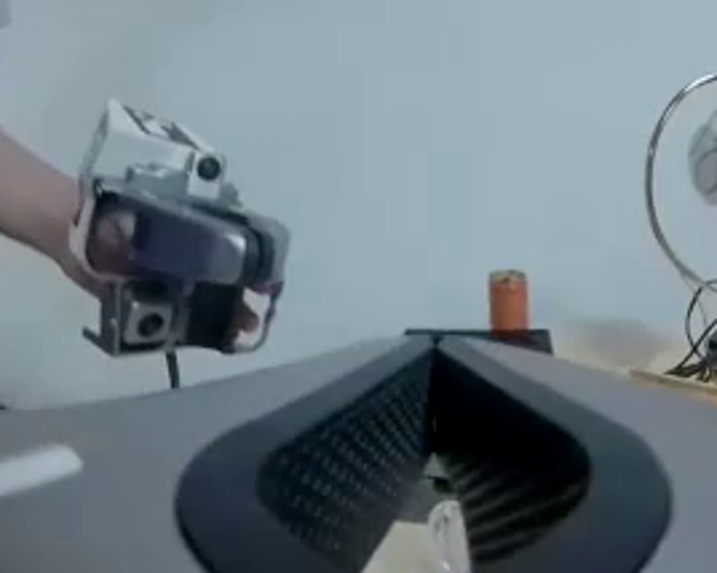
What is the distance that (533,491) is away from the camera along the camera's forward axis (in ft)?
0.27

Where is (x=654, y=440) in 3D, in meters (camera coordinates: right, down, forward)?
(0.049, 0.031, 0.062)

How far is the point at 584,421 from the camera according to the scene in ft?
0.23

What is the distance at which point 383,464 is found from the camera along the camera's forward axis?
4.12 inches

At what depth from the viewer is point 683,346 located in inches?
21.97

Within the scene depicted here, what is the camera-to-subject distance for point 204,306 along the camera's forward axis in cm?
25.1

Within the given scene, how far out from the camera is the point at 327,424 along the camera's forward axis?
0.08 m

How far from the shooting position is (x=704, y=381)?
40.3 centimetres

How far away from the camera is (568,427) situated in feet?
0.23

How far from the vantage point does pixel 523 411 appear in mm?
82
